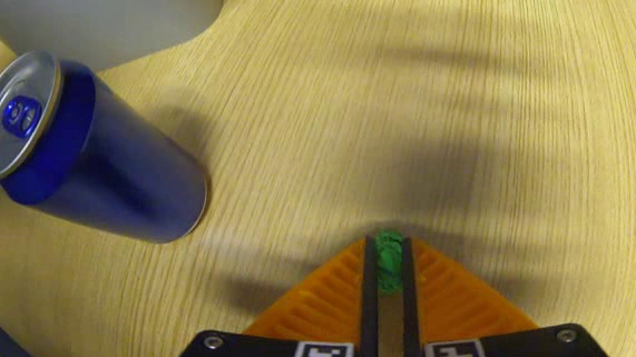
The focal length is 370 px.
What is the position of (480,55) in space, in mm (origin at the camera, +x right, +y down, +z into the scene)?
(88, -74, 169)

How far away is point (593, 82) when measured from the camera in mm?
153

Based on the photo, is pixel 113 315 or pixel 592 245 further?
pixel 113 315

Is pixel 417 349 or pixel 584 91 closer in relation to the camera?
pixel 417 349

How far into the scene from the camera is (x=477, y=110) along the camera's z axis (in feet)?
0.532

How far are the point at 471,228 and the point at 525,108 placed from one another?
0.076 metres

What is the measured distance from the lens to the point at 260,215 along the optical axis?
16.9 cm

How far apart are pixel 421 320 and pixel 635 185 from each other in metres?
0.145

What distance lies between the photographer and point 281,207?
168 mm

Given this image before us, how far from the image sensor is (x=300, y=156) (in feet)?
0.566

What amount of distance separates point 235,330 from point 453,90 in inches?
6.83

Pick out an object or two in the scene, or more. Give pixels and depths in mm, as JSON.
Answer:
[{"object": "worktop", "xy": [508, 60], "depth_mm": 165}]

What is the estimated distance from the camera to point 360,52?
0.182 meters

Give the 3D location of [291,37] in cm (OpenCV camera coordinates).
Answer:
(-1.8, -9.2, 19.3)

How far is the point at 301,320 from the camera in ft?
0.344

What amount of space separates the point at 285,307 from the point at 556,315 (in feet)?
0.398

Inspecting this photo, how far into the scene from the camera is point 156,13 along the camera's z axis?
18.2 centimetres

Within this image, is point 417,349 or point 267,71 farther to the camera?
point 267,71
